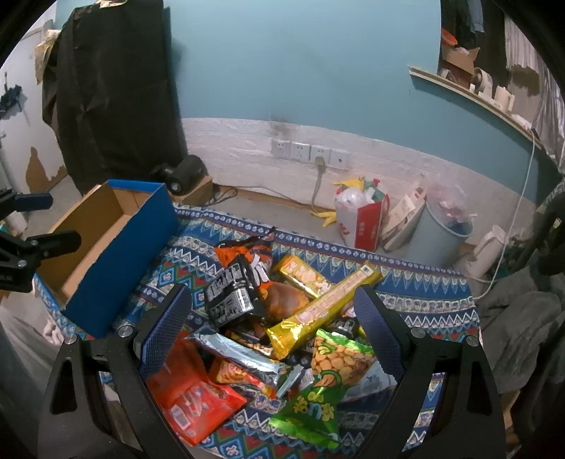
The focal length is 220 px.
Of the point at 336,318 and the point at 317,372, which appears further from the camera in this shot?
the point at 336,318

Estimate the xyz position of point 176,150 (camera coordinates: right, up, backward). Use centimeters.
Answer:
(-50.4, 40.8, -100.6)

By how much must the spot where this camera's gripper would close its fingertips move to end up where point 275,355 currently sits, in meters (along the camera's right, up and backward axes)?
(0.001, -0.122, -0.111)

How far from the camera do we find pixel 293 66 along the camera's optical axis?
25.19 inches

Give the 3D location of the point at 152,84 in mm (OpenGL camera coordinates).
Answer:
(-532, 634, -694)

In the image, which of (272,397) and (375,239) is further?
(375,239)

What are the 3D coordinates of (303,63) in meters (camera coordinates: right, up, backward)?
(0.107, 0.599, -0.621)

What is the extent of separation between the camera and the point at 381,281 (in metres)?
0.345

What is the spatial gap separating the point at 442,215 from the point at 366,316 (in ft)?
2.437

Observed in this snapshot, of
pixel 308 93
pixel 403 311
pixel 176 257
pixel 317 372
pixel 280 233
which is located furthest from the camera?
pixel 308 93

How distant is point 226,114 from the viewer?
2.843ft

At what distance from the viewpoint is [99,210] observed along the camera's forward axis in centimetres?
41.6

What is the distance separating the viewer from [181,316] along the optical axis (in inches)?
3.64

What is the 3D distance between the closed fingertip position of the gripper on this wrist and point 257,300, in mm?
144

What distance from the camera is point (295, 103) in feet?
2.445

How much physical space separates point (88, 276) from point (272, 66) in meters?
0.855

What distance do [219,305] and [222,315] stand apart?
15mm

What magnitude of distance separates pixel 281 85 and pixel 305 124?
0.610ft

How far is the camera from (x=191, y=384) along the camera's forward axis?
0.201m

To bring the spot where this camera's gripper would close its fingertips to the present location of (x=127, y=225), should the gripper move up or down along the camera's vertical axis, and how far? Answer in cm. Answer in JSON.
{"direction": "up", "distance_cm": 4.1}

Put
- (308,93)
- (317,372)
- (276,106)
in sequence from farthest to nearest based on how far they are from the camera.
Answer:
(276,106) → (308,93) → (317,372)

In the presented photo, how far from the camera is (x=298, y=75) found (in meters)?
0.658

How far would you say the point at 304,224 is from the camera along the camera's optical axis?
994 mm

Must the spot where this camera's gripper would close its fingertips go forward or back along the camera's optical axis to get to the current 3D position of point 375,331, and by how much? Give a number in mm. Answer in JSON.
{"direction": "back", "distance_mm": 49}

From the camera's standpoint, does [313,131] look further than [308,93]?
Yes

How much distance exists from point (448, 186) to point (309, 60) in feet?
2.193

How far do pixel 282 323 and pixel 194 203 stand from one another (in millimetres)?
911
